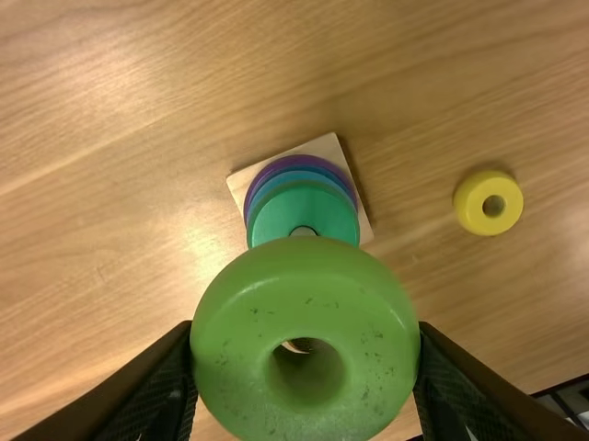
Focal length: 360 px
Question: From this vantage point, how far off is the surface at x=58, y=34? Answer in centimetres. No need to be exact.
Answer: About 25cm

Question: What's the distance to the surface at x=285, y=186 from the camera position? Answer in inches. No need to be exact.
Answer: About 7in

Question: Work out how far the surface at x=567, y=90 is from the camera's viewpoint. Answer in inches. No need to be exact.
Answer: About 10in

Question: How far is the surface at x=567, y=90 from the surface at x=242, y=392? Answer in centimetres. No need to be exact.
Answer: About 31cm

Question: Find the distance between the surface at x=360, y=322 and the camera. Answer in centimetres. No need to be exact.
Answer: About 8cm

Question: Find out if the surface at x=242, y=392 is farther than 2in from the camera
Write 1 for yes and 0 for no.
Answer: 1

